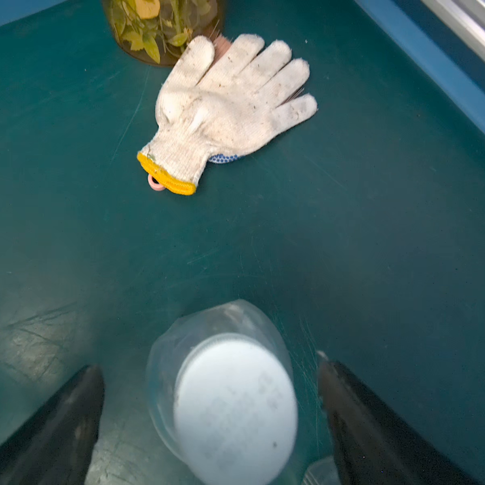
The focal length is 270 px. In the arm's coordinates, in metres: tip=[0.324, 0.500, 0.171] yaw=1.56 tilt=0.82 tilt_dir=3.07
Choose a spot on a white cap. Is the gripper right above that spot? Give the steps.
White cap: at (235, 411)
Where the gripper would land: (208, 382)
Gap right in the picture ≈ 0.007 m
Gap up in the picture ≈ -0.005 m
Picture right, in the arm's axes = (cos(yaw), sin(yaw)) = (cos(1.56), sin(1.56)) = (0.011, 1.000)
Picture up, in the arm's axes = (-sin(yaw), cos(yaw)) = (-1.000, 0.011)
Move = gap right × picture right + gap up × picture up = 0.007 × (0.011, 1.000) + (-0.005) × (-1.000, 0.011) = (0.005, 0.007) m
Goal = tip + move = (0.324, 0.500) + (0.005, 0.007) = (0.329, 0.507) m
Distance to move = √(0.005² + 0.007²) = 0.009 m
Lined up (within 0.02 m)? 0.009 < 0.02, so yes
